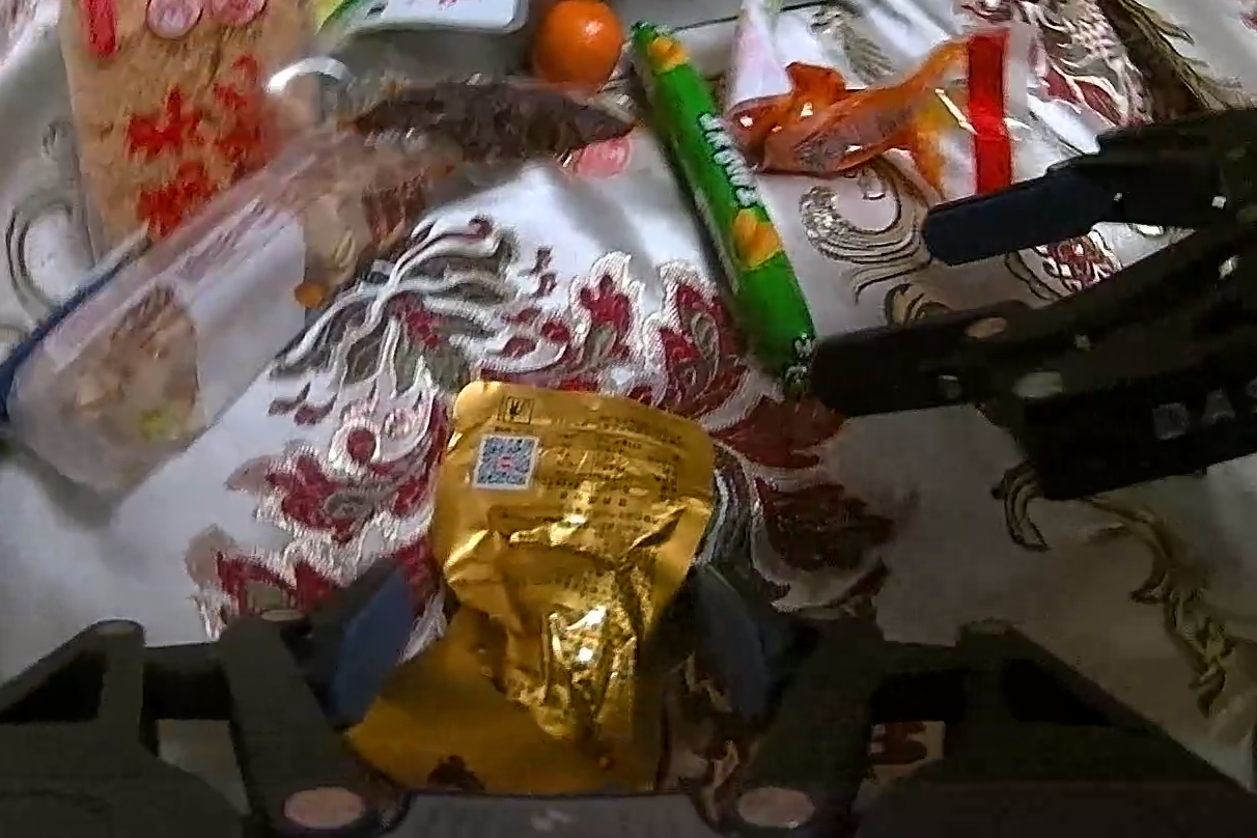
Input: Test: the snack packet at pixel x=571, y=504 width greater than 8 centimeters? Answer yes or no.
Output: no
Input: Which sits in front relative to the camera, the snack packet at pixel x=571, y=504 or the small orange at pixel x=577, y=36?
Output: snack packet
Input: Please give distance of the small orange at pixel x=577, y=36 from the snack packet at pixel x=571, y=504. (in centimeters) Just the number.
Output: 15.5
